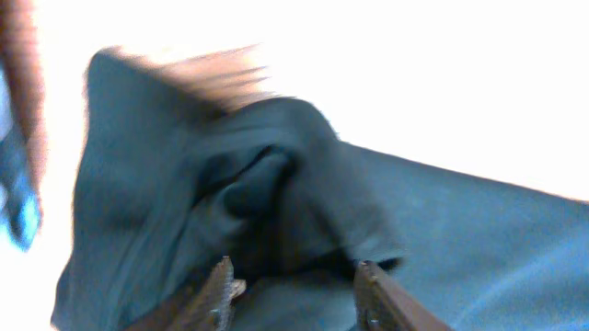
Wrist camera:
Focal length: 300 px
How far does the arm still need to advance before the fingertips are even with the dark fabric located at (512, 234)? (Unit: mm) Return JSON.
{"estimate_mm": 97}

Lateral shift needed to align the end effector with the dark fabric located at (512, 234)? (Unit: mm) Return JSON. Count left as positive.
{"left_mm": -154}

